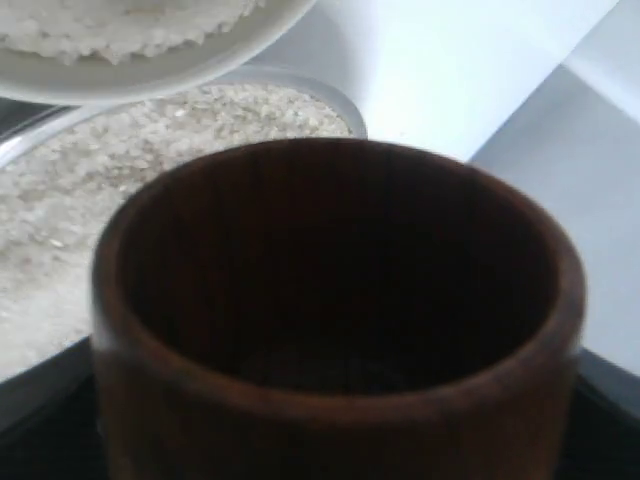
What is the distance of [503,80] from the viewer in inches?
15.43

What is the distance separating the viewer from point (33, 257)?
167 mm

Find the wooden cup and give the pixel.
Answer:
[330, 331]

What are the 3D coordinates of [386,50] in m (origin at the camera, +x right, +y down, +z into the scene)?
(0.036, -0.091, 0.266)

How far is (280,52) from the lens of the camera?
21.7cm

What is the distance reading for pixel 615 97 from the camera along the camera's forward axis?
440 mm

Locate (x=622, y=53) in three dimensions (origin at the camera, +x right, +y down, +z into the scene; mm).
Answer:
(256, -141, 419)

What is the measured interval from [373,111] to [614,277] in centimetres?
30.4

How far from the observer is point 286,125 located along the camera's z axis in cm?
20.6

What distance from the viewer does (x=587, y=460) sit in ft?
0.253

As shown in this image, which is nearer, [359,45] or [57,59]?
[57,59]

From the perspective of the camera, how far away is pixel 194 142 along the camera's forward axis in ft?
0.585

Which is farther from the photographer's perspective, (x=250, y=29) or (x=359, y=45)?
(x=359, y=45)

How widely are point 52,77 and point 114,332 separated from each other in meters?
0.080

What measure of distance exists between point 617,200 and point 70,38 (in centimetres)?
47.4

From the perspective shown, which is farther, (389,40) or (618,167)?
(618,167)

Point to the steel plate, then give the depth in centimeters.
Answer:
[339, 99], 22.1 centimeters

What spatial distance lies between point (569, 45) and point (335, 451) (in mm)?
457

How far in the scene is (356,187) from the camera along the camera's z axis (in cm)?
10.9
